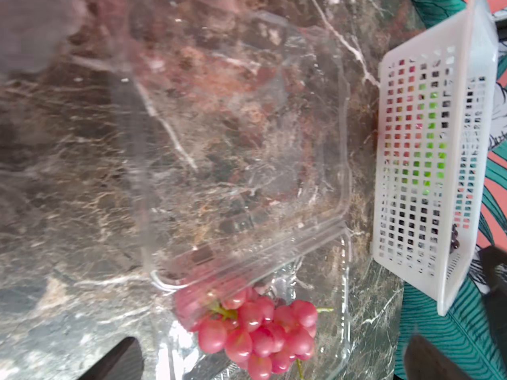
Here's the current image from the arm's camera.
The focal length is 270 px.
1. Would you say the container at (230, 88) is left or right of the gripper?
Left.
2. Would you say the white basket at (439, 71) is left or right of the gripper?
Right.
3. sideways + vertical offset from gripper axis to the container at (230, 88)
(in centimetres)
2.9 centimetres to the left, 6.6 centimetres up.
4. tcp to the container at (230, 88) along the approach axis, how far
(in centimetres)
14.6 centimetres.
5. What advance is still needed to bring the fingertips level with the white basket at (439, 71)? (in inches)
10.0 inches.
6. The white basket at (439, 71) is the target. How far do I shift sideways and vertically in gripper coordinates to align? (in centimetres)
18.2 centimetres to the right, 7.0 centimetres up.
